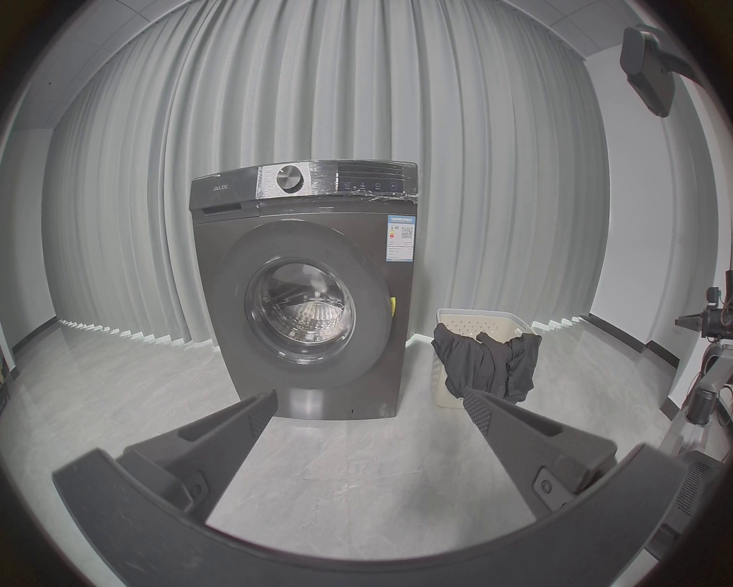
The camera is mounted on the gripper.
Estimate the true distance between the surface at 361,327 and the machine at 306,289.
[a] 16.0 inches [b] 7.7 inches [c] 33.1 inches
[b]
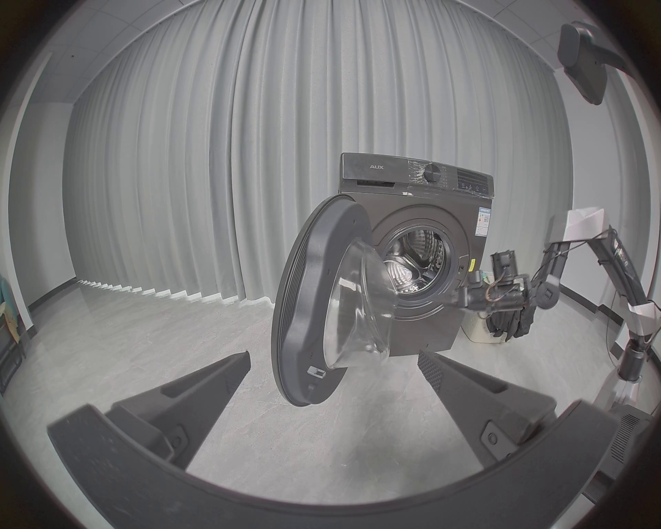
Estimate the true distance between the surface at 332,158 and the surface at 401,124.
[a] 19.1 inches [b] 9.4 inches
[a]
